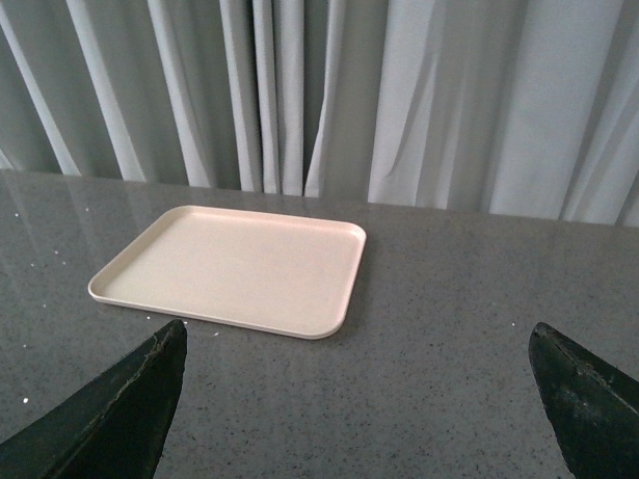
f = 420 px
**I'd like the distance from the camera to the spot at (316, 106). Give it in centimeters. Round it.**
63

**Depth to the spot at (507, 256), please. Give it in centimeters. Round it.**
55

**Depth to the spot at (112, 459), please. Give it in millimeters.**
71

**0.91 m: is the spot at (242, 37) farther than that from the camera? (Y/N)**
N

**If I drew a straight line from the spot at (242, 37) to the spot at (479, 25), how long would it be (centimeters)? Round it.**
31

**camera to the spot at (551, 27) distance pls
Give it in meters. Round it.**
0.48

